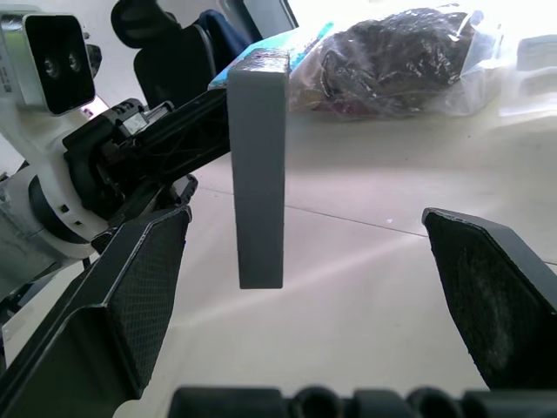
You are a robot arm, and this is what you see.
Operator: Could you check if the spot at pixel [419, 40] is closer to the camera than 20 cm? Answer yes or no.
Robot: No.
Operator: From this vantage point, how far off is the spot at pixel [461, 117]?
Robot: 36.1 cm.
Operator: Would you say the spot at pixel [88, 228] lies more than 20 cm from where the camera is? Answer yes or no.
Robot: No.
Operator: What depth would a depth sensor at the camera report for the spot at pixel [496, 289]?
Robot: 6.8 cm.
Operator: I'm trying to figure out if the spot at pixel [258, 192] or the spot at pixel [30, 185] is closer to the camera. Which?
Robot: The spot at pixel [258, 192].
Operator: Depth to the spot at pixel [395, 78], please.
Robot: 39.0 cm.
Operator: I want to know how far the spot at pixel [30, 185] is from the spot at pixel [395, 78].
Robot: 36.8 cm.
